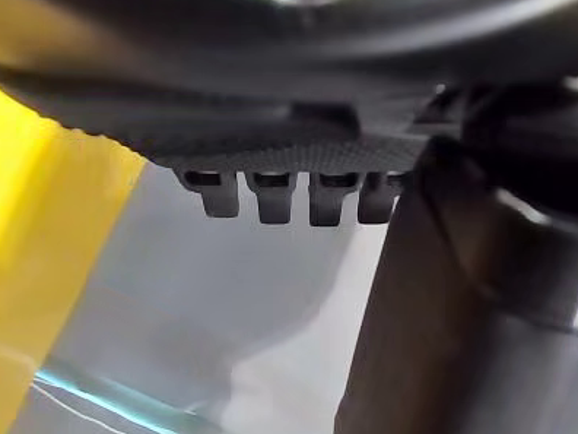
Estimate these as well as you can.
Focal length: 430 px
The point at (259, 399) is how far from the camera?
Approximately 77.3 cm
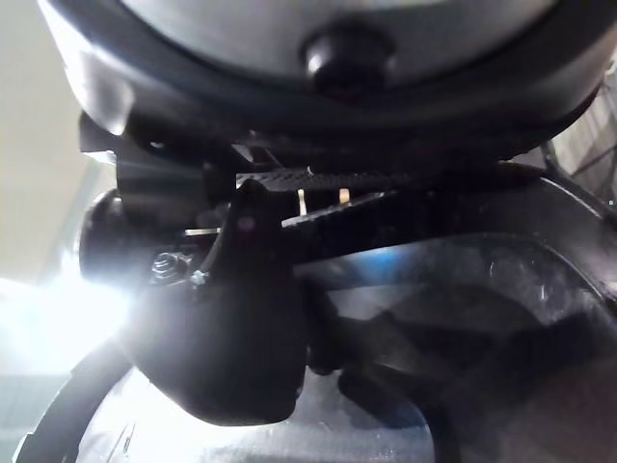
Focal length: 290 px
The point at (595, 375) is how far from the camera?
Approximately 7.0 cm
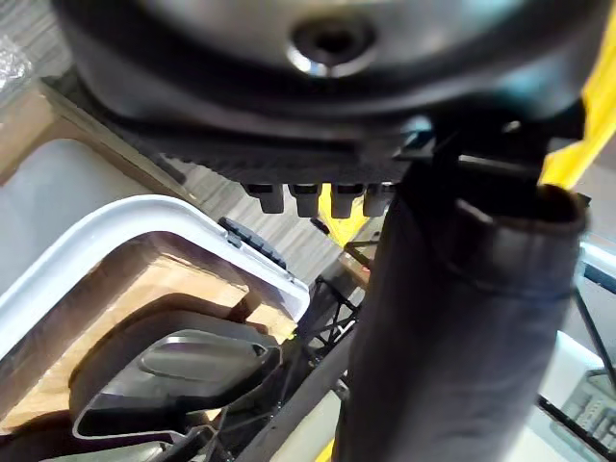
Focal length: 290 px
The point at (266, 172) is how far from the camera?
Approximately 7.1 cm
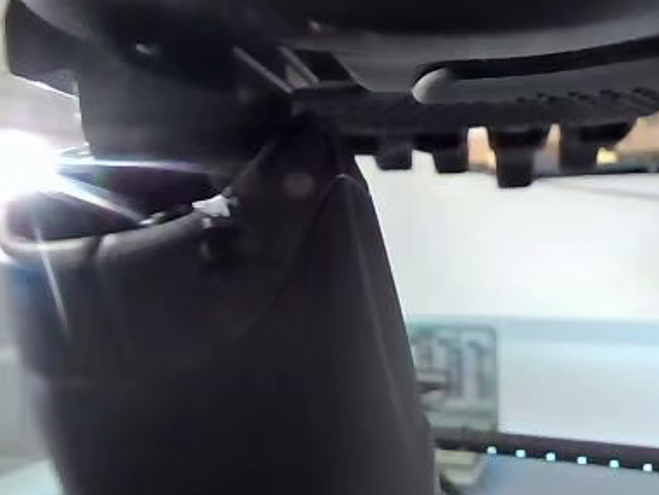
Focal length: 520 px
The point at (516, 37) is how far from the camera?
Approximately 5.6 cm
